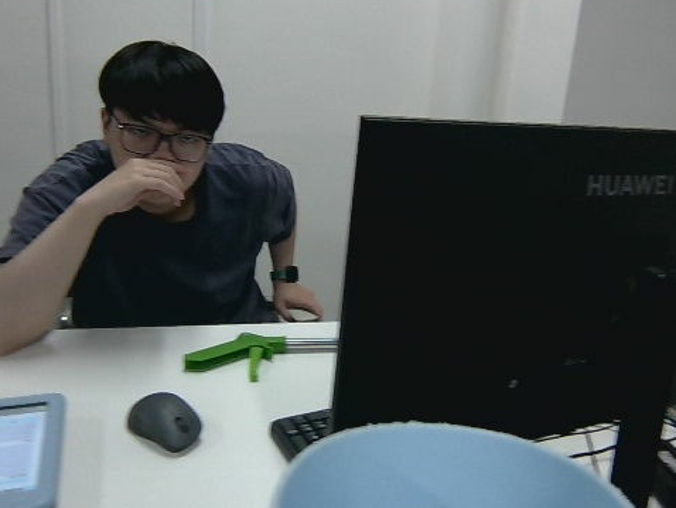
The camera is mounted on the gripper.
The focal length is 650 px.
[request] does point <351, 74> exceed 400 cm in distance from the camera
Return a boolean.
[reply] false
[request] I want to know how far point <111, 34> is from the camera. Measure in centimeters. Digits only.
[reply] 200.5
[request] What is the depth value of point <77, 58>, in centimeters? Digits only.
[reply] 200.8
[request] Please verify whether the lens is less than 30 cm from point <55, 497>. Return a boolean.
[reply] false
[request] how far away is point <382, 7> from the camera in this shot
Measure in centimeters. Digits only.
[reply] 212.5
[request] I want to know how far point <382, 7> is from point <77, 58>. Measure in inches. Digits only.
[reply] 38.2
